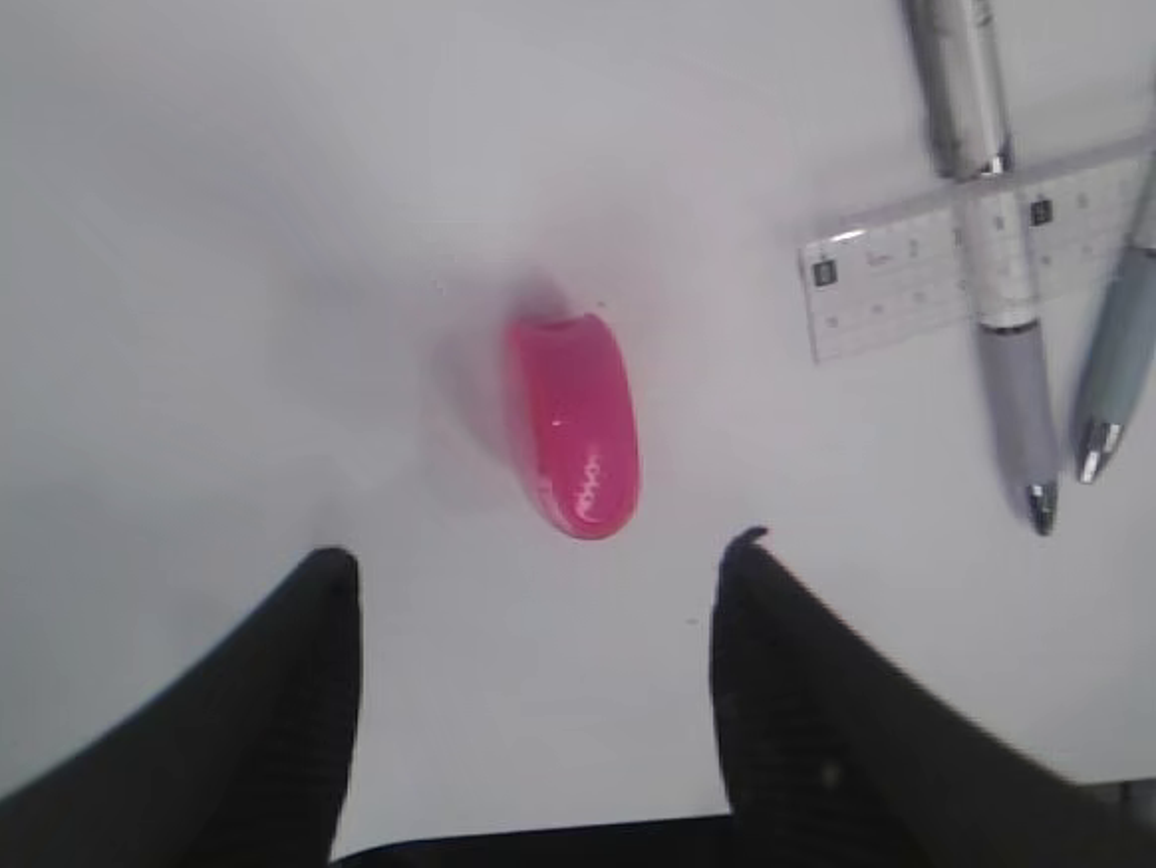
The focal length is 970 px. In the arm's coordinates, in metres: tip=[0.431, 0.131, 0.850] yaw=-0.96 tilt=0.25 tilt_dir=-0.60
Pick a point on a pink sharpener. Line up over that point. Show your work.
Pink sharpener: pixel (575, 445)
Going straight down, the gripper lands at: (438, 403)
Error right in the picture ~ 0.018 m
Error up in the picture ~ 0.002 m
Picture right, in the arm's axes = (cos(yaw), sin(yaw)) = (cos(-0.96), sin(-0.96)) = (0.574, -0.819)
Picture up, in the arm's axes = (-sin(yaw), cos(yaw)) = (0.819, 0.574)
Move = error right * picture right + error up * picture up = 0.018 * (0.574, -0.819) + 0.002 * (0.819, 0.574) = (0.012, -0.014) m
New position = tip + move = (0.431, 0.131) + (0.012, -0.014) = (0.443, 0.117) m
Distance to move = sqrt(0.012**2 + (-0.014)**2) = 0.018 m
Lined up before moving (within 0.02 m)? 0.018 < 0.02, so yes
